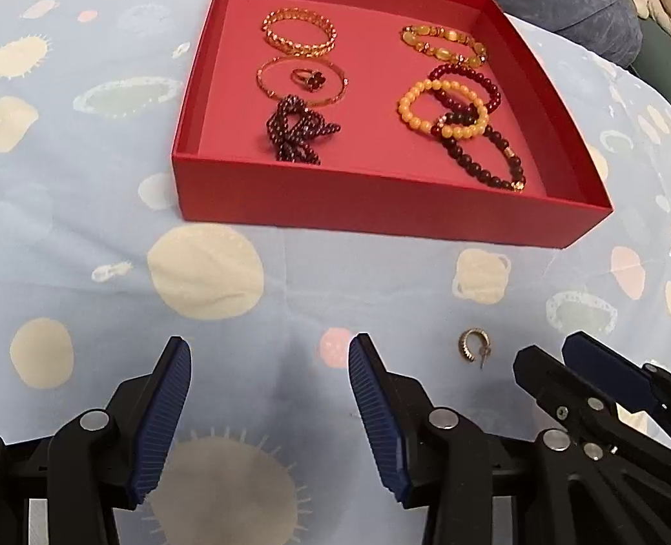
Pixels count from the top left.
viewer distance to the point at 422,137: 9.7in
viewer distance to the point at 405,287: 7.8in
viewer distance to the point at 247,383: 6.4in
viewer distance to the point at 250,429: 6.2in
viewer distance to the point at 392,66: 10.8in
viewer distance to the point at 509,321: 8.2in
